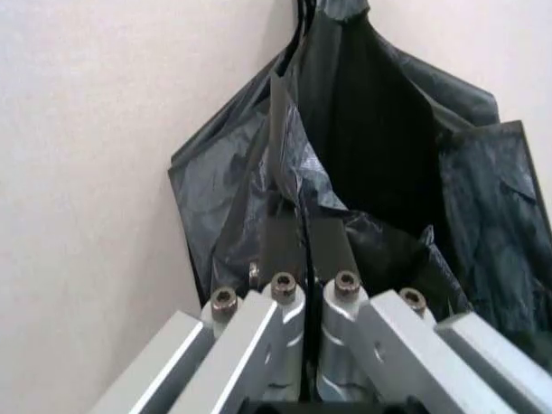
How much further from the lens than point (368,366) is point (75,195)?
Depth difference is 5.1 inches.
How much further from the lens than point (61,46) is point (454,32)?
Depth difference is 5.8 inches.
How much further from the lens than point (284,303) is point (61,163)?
Depth difference is 4.4 inches.
